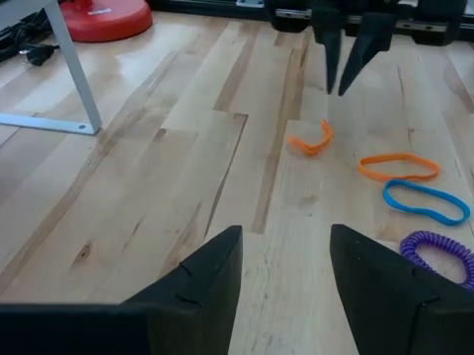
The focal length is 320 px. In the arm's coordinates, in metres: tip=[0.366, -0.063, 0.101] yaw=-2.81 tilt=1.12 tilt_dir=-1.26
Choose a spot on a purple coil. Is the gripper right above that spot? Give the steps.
Purple coil: at (422, 237)
Spot straight below the gripper: (268, 346)
Offset right in the image ≈ 0.120 m
Offset up in the image ≈ 0.079 m
Image right, in the arm's axes = (cos(yaw), sin(yaw)) = (cos(-2.81), sin(-2.81)) = (-0.946, -0.326)
Image up, in the arm's axes = (-sin(yaw), cos(yaw)) = (0.326, -0.946)
Move = offset right × image right + offset up × image up = 0.120 × (-0.946, -0.326) + 0.079 × (0.326, -0.946) = (-0.088, -0.114) m
New position = tip + move = (0.366, -0.063) + (-0.088, -0.114) = (0.278, -0.177) m
Length of the move = √((-0.088)² + (-0.114)²) = 0.144 m
Lined up (within 0.02 m)? 0.144 ≥ 0.02, so no
